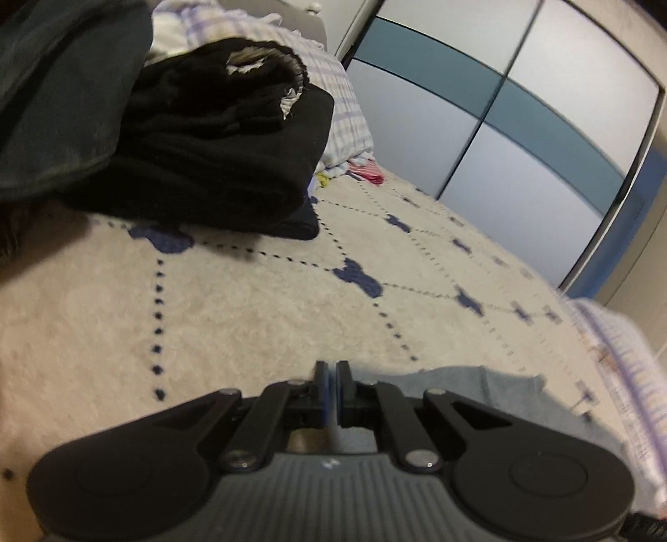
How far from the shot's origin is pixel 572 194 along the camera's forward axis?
1.19 metres

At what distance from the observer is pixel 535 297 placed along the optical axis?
27.43 inches

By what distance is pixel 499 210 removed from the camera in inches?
54.28

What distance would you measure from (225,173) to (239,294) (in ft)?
0.30

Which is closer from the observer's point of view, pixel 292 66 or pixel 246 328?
pixel 246 328

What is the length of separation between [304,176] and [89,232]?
0.18m

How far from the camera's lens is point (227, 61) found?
0.569ft

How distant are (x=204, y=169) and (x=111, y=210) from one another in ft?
0.35

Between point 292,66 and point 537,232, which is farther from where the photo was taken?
point 537,232

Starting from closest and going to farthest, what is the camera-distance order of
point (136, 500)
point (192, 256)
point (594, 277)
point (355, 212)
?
point (136, 500) → point (192, 256) → point (355, 212) → point (594, 277)

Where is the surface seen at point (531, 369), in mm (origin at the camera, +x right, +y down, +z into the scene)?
(282, 106, 364)

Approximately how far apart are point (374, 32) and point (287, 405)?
1.80 m

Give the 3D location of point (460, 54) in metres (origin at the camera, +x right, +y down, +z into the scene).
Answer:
(0.646, -1.196, 1.113)

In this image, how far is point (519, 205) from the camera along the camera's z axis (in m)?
1.33

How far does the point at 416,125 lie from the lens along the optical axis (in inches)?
53.48

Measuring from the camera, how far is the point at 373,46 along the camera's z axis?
4.056 feet

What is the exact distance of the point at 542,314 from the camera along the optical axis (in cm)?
61.2

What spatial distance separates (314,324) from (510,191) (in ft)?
4.96

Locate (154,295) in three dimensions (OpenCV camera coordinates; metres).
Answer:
(-0.118, 0.001, 0.185)

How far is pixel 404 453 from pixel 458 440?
16 mm

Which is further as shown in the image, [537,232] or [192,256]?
[537,232]

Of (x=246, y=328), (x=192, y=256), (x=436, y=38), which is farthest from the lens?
(x=436, y=38)

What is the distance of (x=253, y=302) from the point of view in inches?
8.95
